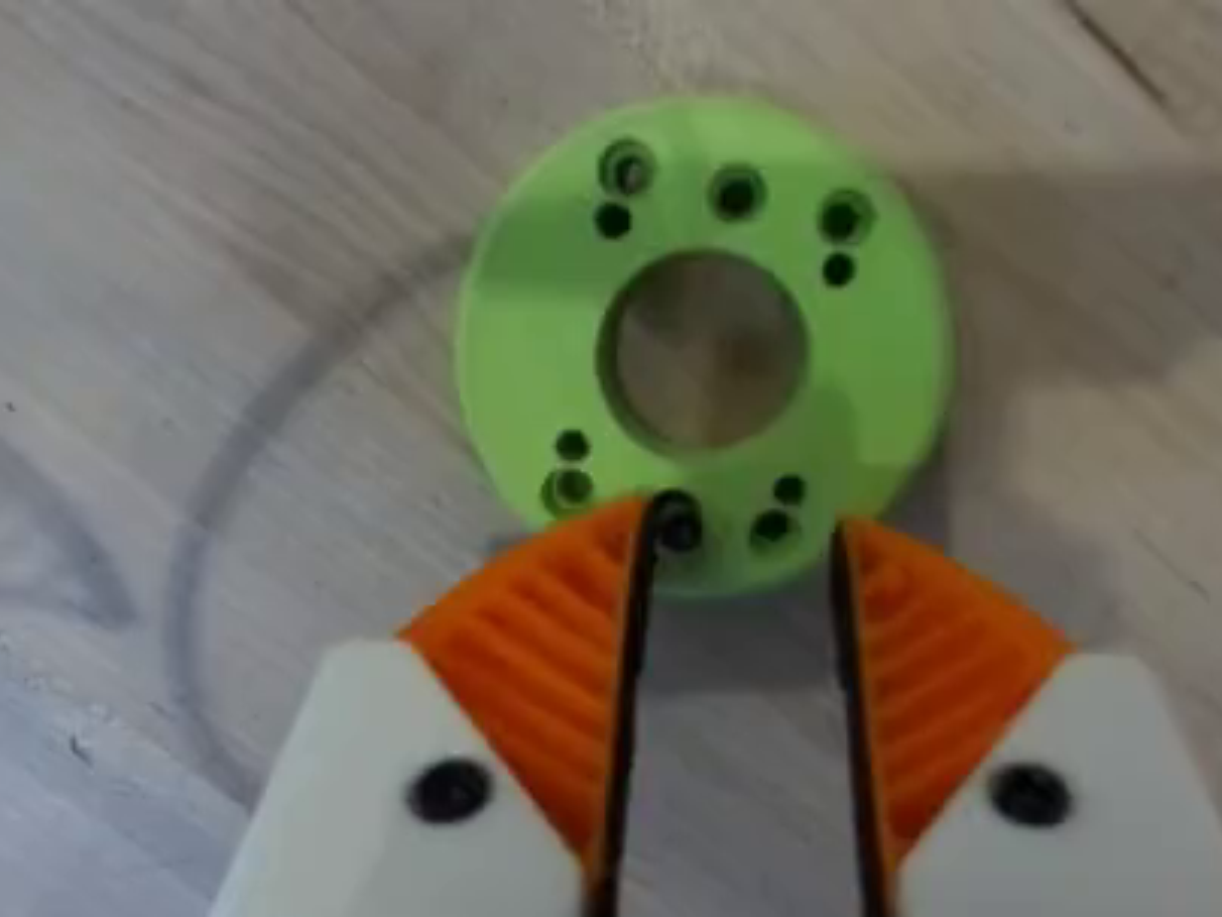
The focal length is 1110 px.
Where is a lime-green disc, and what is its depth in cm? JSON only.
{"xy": [685, 177], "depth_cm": 19.4}
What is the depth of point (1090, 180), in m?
0.216
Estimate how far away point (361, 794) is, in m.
0.141
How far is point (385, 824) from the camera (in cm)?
13.6
